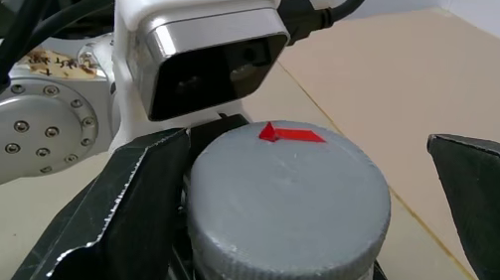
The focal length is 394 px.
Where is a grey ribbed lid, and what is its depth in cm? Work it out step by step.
Position in the image: (286, 200)
Edges: (189, 210), (390, 210)
Size in the image = 390 − 189 = 201 px
Actual size ≈ 4.4 cm
Depth = focal length × actual size / size in the image = 394 × 4.4 / 201 = 8.6 cm
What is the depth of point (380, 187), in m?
0.091
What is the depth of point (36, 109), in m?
0.162
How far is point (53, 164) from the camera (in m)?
0.180
